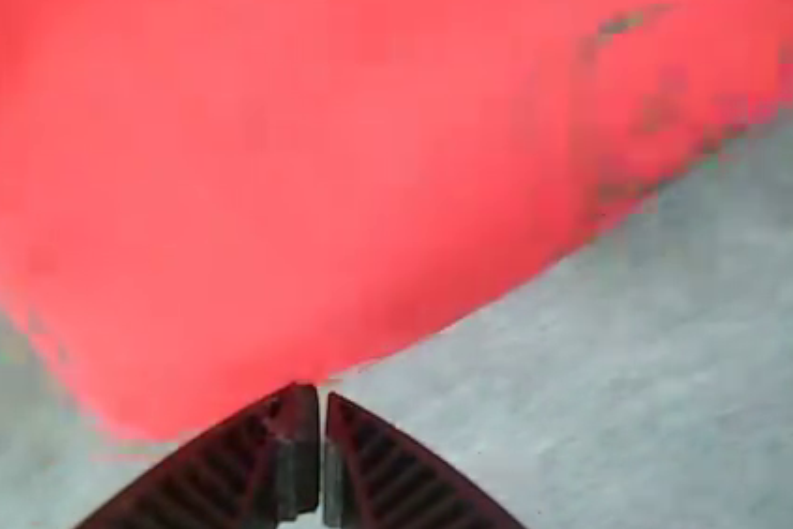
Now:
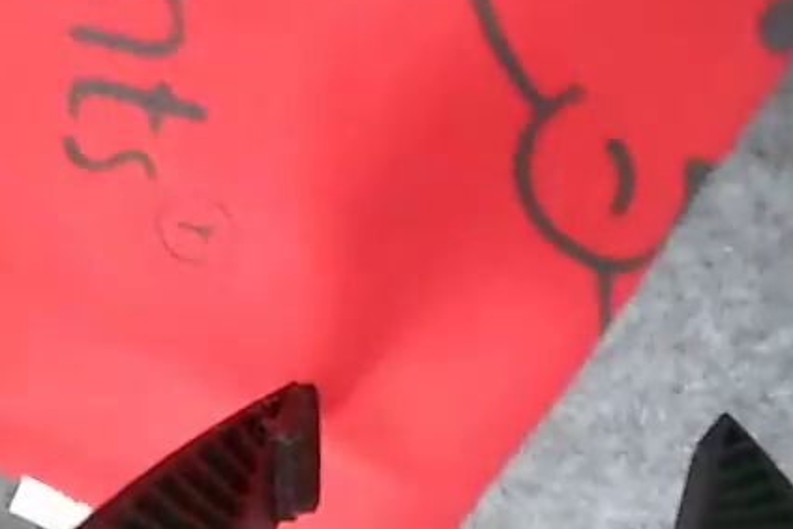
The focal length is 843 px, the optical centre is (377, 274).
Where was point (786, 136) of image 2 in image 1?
[767, 161]
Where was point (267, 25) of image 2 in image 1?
out of view
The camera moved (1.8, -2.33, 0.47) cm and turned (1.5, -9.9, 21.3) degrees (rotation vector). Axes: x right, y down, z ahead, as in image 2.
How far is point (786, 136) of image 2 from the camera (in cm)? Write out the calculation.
Match in image 1: (767, 161)
Lens distortion: small
Corrected for the turn = (767, 161) rotated by (-1.5, 9.9, -21.3) degrees = (882, -1)
Shift in y = -1 - 136 = -137 px
Pixels from centre = -1 - 274 = -275 px
Depth = (focal length · move down - pixels from centre · move ahead) / shift = (843 · (-2.33) - (-275) · 0.47) / (-137) = (-1964.19 - (-129.25)) / (-137) = -1834.94 / (-137) = 13.4 cm
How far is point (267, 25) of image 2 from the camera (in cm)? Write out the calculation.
Match in image 1: out of view, so can't triangulate
Estimated depth ≈ 12.5 cm
